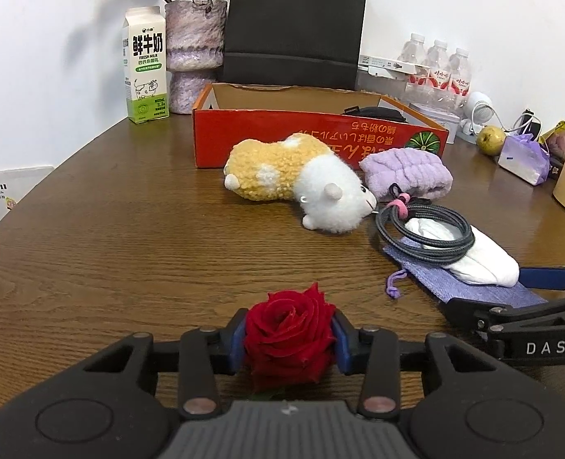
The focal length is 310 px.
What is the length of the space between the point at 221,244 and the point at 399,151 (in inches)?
8.50

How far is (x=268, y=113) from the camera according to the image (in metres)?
0.316

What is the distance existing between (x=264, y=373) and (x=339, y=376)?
0.161 ft

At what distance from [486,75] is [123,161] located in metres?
0.838

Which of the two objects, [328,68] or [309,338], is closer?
[309,338]

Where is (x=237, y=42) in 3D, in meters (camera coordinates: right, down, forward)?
(-0.086, -0.351, 0.495)

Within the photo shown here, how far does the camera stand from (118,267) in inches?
8.09

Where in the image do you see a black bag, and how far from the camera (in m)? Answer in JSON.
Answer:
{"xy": [296, 28], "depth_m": 0.482}

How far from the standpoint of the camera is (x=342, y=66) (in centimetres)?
51.7

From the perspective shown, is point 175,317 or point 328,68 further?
point 328,68

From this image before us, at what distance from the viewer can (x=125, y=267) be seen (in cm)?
20.5

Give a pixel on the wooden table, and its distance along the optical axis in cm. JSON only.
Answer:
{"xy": [126, 255], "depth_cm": 21.7}

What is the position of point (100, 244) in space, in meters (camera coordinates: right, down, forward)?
(-0.152, 0.011, 0.224)

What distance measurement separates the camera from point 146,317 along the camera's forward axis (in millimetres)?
172

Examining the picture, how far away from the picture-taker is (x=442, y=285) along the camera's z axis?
0.202 metres

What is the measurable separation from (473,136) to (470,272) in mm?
600

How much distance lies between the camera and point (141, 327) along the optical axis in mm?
165

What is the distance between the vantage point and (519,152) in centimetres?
45.9

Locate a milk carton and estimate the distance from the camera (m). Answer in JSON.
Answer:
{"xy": [146, 64], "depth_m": 0.468}

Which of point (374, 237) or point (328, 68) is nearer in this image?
point (374, 237)
